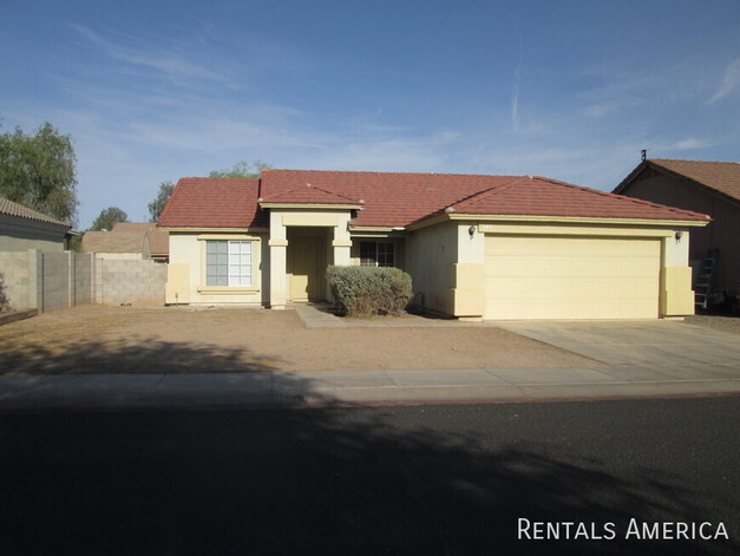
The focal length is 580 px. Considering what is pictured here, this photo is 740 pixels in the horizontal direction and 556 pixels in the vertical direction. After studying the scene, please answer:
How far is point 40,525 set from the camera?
3858 mm

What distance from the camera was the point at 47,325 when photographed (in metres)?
14.2

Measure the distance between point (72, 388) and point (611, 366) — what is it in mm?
8226

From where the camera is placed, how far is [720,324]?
16319 mm

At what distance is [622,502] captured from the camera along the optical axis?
4.40m

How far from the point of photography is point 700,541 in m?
3.83

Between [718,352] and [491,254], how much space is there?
6.07 meters

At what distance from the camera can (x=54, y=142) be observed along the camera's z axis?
46.5 metres

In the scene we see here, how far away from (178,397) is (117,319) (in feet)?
31.2

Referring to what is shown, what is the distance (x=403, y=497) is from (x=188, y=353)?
6.89 metres

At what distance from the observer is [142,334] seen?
41.7 feet

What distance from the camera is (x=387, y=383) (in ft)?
27.1

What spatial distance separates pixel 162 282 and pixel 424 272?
33.0 ft

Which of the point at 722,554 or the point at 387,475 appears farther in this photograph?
the point at 387,475

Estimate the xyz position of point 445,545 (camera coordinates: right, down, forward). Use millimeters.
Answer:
(480, 1704, 3687)

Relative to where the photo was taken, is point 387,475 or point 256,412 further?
point 256,412

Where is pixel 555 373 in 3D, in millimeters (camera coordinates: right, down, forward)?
(2895, 1494, 9069)

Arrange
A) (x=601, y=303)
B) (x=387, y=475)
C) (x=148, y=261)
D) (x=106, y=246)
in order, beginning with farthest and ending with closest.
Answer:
(x=106, y=246)
(x=148, y=261)
(x=601, y=303)
(x=387, y=475)

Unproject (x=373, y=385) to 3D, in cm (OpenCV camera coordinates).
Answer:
(5, 150, 810)

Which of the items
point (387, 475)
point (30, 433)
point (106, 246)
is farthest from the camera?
point (106, 246)

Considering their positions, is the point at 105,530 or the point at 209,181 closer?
the point at 105,530

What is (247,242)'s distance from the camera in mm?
20437

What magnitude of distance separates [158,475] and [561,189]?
15.1 metres
